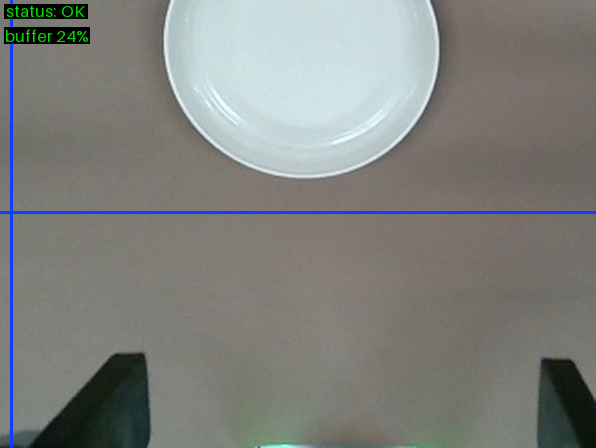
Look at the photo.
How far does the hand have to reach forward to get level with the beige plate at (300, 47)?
35.1 cm

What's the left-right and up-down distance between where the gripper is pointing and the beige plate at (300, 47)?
left 5.6 cm, up 8.2 cm

